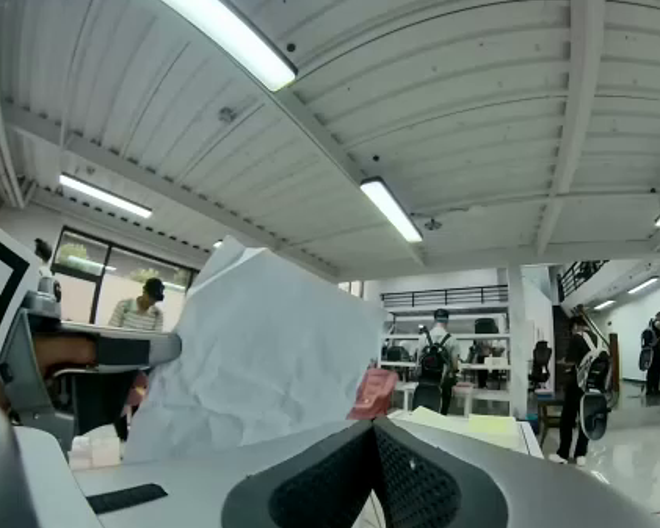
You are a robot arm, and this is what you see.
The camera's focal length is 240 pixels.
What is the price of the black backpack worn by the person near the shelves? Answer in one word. Unknown
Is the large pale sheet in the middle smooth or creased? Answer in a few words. Creased and wrinkled
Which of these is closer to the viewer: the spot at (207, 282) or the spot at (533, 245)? the spot at (207, 282)
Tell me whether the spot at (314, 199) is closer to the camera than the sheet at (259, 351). no
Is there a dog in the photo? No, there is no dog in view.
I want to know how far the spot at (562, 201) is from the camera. about 1.72 m
